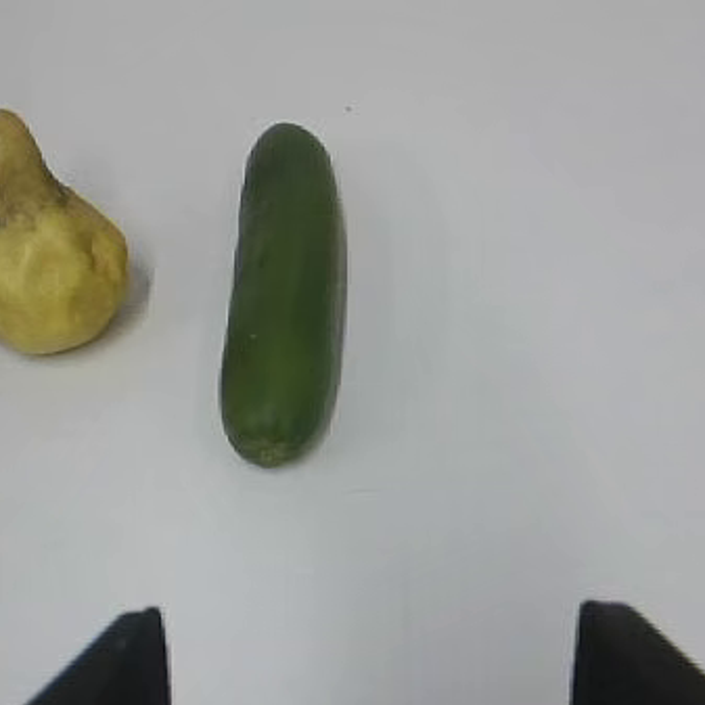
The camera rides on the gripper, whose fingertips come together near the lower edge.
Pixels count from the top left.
distance left right from fingers to the cucumber seen at (285,314)? -> Left: 3 centimetres.
Estimate how far the pear seen at (34,260) sits to the left or right of the gripper tips. -> Left: 12 centimetres.
The pear seen at (34,260): how far in front of the fingers, along the direction the hand points? -> 28 centimetres.
